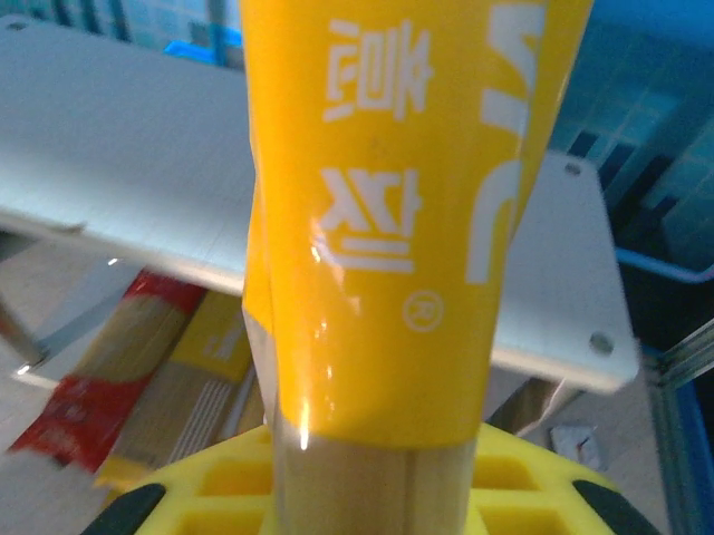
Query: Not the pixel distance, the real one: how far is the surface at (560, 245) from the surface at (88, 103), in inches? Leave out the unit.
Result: 13
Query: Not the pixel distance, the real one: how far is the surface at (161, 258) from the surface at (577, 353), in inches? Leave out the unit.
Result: 9
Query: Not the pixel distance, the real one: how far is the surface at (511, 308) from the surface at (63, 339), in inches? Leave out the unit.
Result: 19
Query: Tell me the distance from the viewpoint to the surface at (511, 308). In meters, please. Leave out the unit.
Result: 0.24
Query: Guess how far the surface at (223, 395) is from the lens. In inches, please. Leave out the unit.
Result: 18
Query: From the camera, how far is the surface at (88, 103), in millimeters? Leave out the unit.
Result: 300
